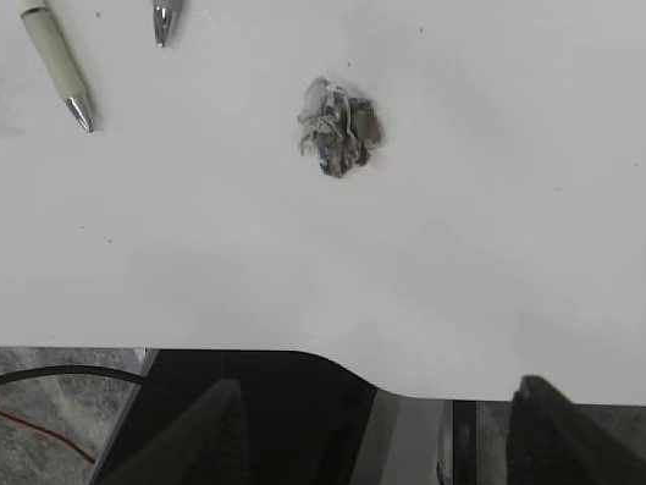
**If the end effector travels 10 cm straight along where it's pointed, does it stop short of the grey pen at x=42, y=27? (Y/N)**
Y

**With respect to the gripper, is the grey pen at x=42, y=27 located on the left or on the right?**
left

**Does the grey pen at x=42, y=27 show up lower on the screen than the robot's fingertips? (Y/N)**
N

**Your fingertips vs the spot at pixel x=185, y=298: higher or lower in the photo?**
lower

